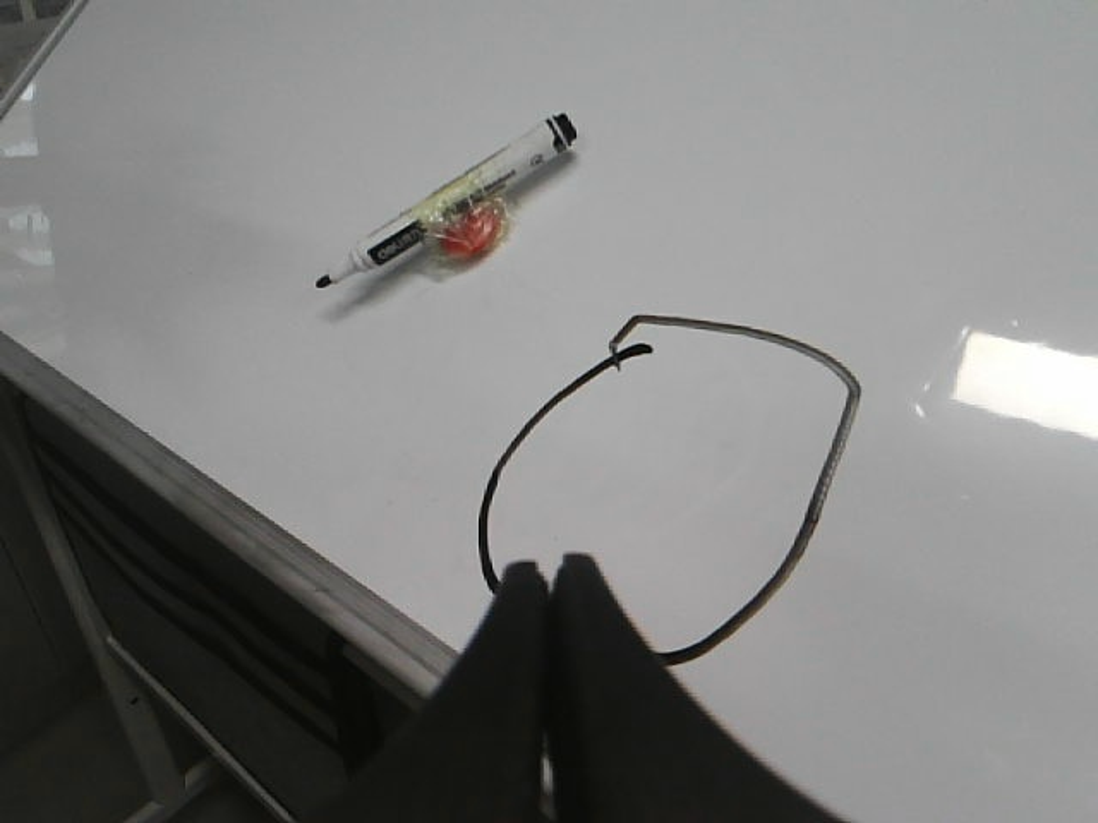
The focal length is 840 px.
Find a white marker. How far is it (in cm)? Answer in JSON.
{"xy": [398, 239], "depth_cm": 38.2}
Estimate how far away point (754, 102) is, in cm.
35.9
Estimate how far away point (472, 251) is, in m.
0.38
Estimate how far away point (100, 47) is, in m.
0.60
